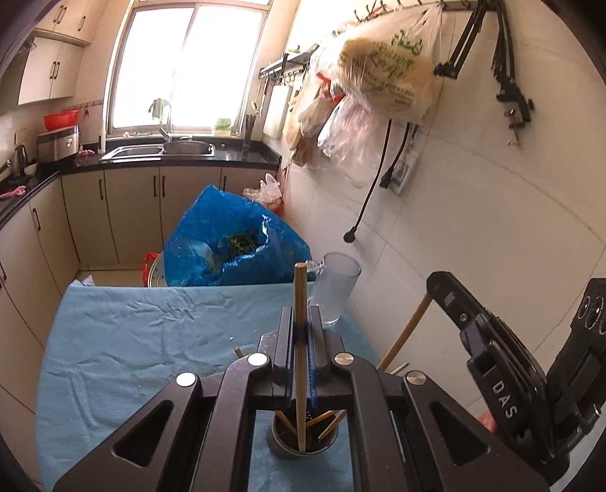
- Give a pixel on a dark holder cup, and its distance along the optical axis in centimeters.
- (312,441), 21.8 centimetres
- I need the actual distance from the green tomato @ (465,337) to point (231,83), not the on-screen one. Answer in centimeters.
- green tomato not visible
